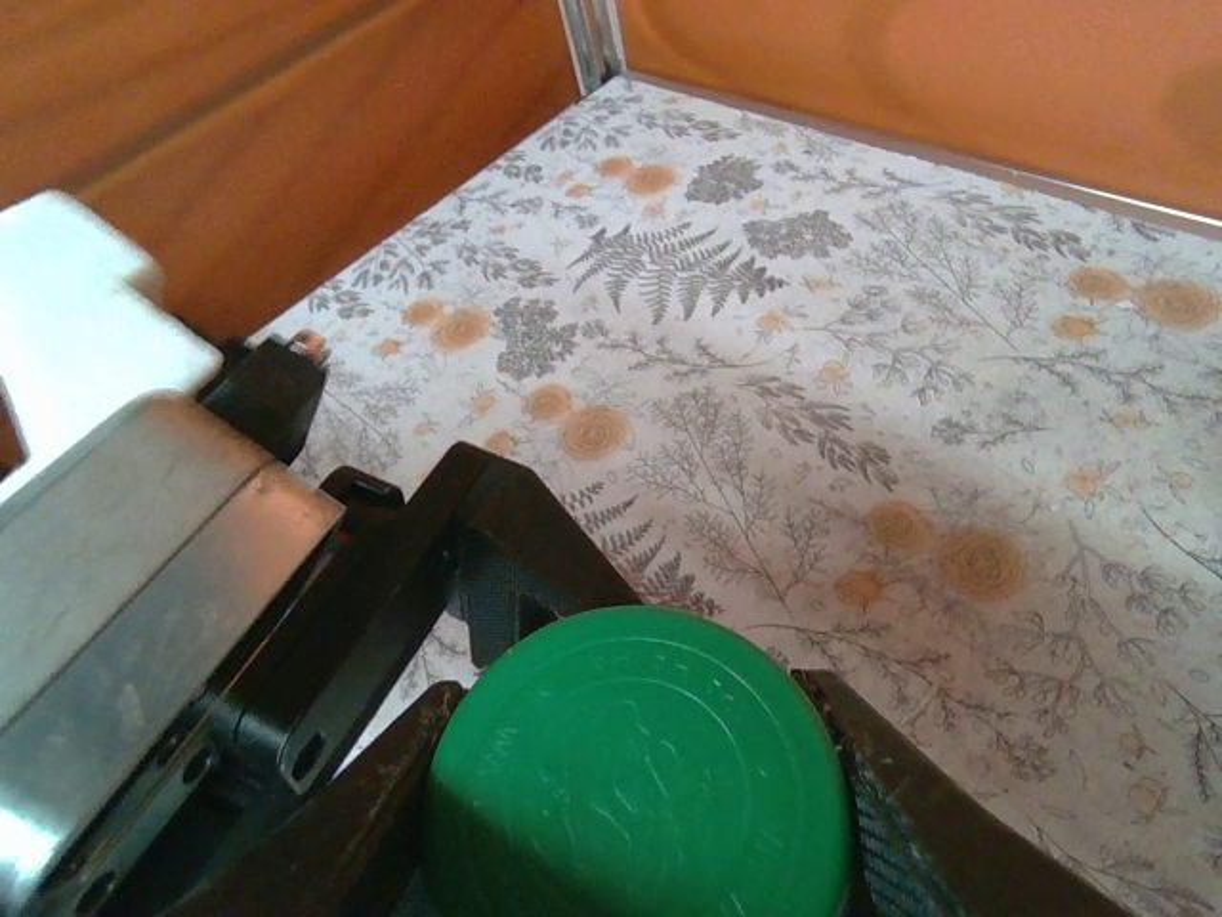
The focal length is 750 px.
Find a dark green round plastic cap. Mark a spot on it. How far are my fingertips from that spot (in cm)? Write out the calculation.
Where the fingertips would meet: pixel (629, 714), depth ≈ 9.6 cm
Dark green round plastic cap: pixel (634, 765), depth ≈ 7.4 cm
Forward = object depth - fingertip depth = 7.4 - 9.6 = -2.2 cm
Right of the fingertips ≈ 0.0 cm
Down from the fingertips ≈ -0.2 cm
Distance = sqrt(forward^2 + right^2 + down^2) = sqrt((-2.2)^2 + 0.0^2 + (-0.2)^2) = 2.2 cm
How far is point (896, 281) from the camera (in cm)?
45.8
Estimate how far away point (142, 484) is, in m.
0.068
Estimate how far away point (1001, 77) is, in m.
0.498
